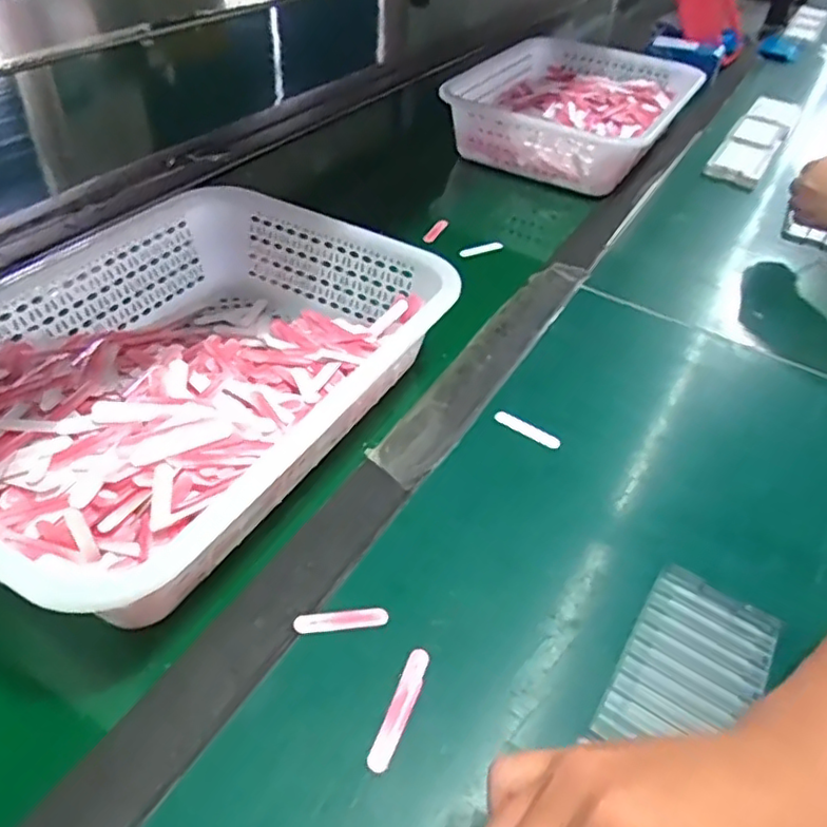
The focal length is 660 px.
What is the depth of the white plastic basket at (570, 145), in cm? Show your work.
Endpoints: (439, 87), (659, 137)
True size ≈ 30.9 cm
Apparent size = √((659 − 439)² + (137 − 87)²) = 226 px
Distance = focal length × true size ÷ apparent size = 660 × 30.9 ÷ 226 = 90.2 cm
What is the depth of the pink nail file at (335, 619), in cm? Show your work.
Endpoints: (292, 625), (388, 616)
True size ≈ 5.3 cm
Apparent size = √((388 − 292)² + (625 − 616)²) = 96 px
Distance = focal length × true size ÷ apparent size = 660 × 5.3 ÷ 96 = 36.4 cm
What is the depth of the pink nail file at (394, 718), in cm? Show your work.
Endpoints: (424, 650), (373, 773)
True size ≈ 6.8 cm
Apparent size = √((424 − 373)² + (773 − 650)²) = 133 px
Distance = focal length × true size ÷ apparent size = 660 × 6.8 ÷ 133 = 33.7 cm
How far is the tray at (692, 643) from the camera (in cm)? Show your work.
Endpoints: (678, 566), (594, 741)
True size ≈ 10.5 cm
Apparent size = √((678 − 594)² + (741 − 566)²) = 194 px
Distance = focal length × true size ÷ apparent size = 660 × 10.5 ÷ 194 = 35.7 cm
